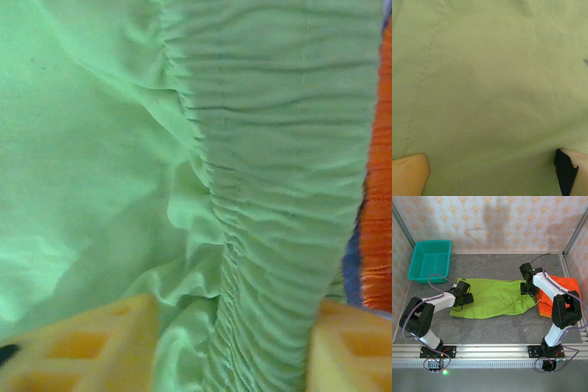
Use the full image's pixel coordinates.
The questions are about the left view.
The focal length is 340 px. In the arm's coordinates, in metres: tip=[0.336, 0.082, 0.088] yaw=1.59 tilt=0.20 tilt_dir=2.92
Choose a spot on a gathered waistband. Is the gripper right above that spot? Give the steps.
Gathered waistband: at (289, 152)
Going straight down, the gripper lands at: (225, 309)
Gap right in the image ~ 0.014 m
Gap up in the image ~ 0.046 m
Image right, in the arm's axes = (cos(yaw), sin(yaw)) = (cos(1.59), sin(1.59)) = (-0.019, 1.000)
Image up, in the arm's axes = (-sin(yaw), cos(yaw)) = (-1.000, -0.019)
Move = gap right * image right + gap up * image up = 0.014 * (-0.019, 1.000) + 0.046 * (-1.000, -0.019) = (-0.046, 0.013) m
Goal = tip + move = (0.336, 0.082) + (-0.046, 0.013) = (0.290, 0.095) m
Length of the move = sqrt((-0.046)**2 + 0.013**2) = 0.048 m
Lined up (within 0.02 m)? 0.048 >= 0.02, so no
